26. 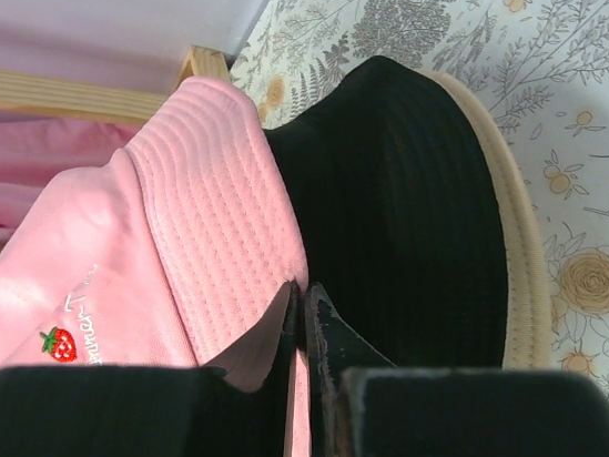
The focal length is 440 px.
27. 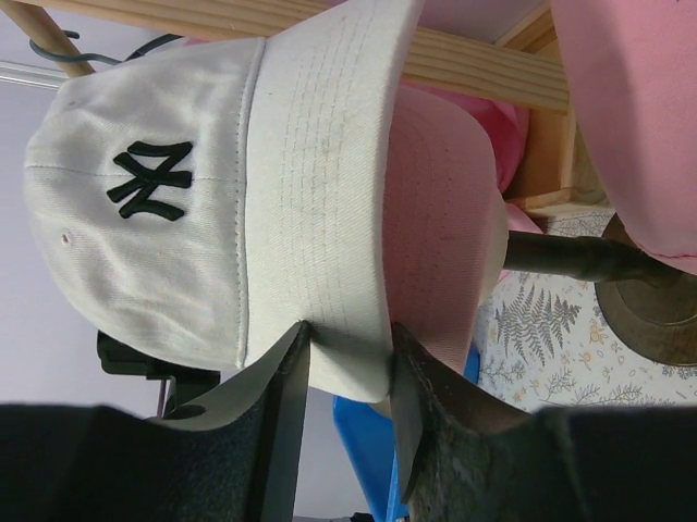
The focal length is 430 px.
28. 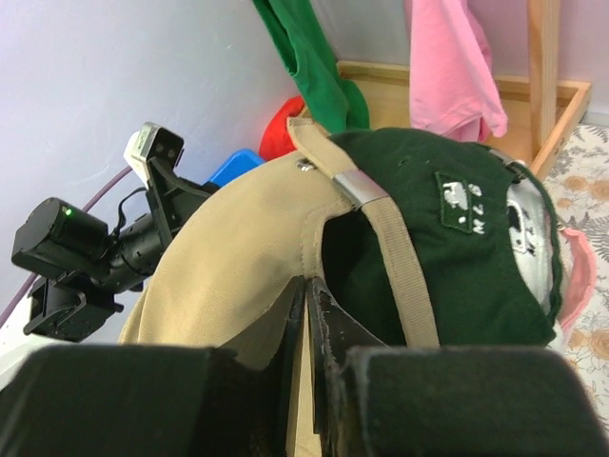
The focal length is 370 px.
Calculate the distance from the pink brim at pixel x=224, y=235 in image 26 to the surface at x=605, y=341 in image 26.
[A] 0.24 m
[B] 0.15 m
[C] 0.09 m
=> [A] 0.24 m
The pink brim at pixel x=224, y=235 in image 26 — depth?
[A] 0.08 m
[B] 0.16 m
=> [B] 0.16 m
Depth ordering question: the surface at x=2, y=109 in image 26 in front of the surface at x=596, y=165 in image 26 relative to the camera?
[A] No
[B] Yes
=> [A] No
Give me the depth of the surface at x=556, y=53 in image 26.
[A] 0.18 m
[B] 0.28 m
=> [B] 0.28 m
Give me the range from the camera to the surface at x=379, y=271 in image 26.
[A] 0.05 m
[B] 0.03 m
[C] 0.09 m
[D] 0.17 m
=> [D] 0.17 m
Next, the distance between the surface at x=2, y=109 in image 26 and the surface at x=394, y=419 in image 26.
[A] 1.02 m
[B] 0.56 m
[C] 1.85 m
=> [B] 0.56 m
